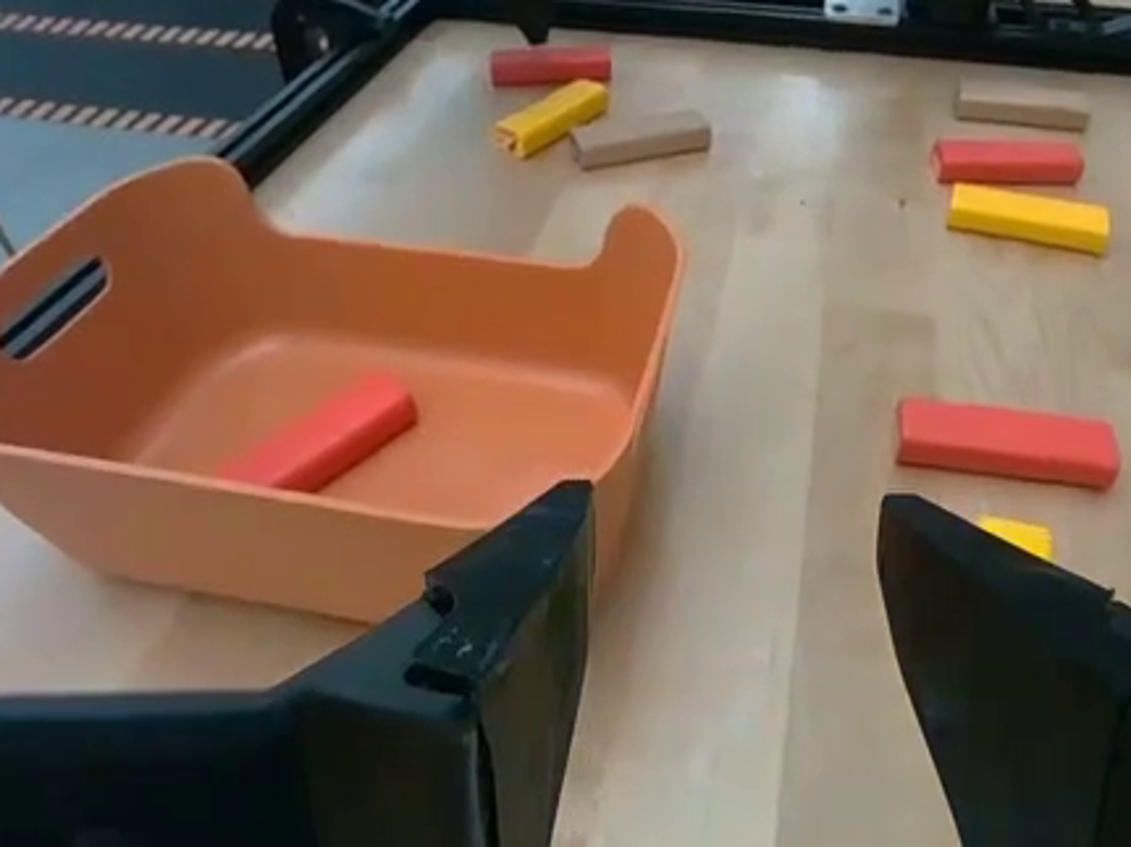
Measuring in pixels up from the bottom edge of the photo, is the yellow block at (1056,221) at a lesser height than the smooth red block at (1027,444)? no
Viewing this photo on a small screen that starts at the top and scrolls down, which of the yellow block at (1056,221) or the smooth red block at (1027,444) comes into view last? the smooth red block
